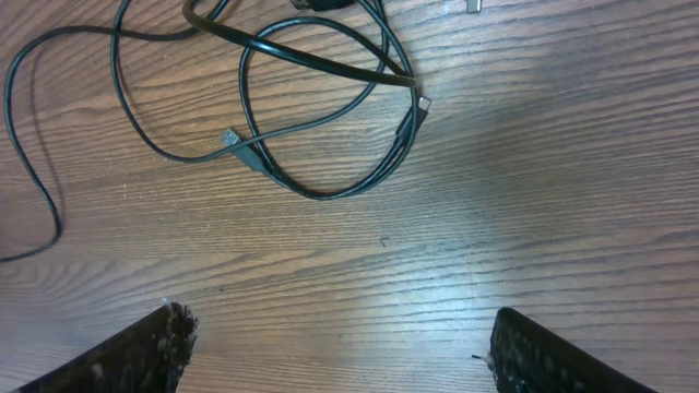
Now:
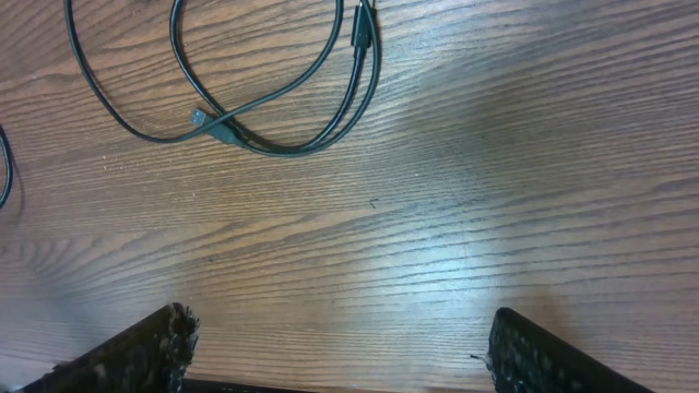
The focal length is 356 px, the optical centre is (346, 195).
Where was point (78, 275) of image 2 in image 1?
[87, 299]
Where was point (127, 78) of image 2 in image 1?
[153, 114]
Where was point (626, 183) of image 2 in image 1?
[630, 233]
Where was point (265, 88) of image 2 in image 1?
[285, 129]
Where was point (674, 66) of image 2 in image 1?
[672, 125]
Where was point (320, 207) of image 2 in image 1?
[332, 243]
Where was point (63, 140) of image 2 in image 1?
[87, 168]
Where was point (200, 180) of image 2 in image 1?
[216, 212]
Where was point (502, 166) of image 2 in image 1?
[510, 211]
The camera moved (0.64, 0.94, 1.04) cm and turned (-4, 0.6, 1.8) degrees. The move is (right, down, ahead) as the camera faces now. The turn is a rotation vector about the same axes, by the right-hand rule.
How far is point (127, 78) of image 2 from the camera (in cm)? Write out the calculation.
In image 1: (153, 114)
Lens distortion: small
Without the rotation = (153, 114) rotated by (4, -0.6, -1.8) degrees = (142, 93)
Disparity in x = 142 - 127 = 15 px
Pixels from centre = 142 - 346 = -204 px
Depth = (focal length * move right - pixels from centre * move ahead) / disparity = (356 * 0.64 - (-204) * 1.04) / 15 = (227.84 - (-212.16)) / 15 = 440 / 15 = 29.3 cm
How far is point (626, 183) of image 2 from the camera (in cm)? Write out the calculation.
In image 1: (630, 233)
Lens distortion: small
Without the rotation = (630, 233) rotated by (4, -0.6, -1.8) degrees = (623, 199)
Disparity in y = 199 - 183 = 16 px
Pixels from centre = 199 - 195 = 4 px
Depth = (focal length * move down - pixels from centre * move ahead) / disparity = (356 * 0.94 - 4 * 1.04) / 16 = (334.64 - 4.16) / 16 = 330.48 / 16 = 20.7 cm
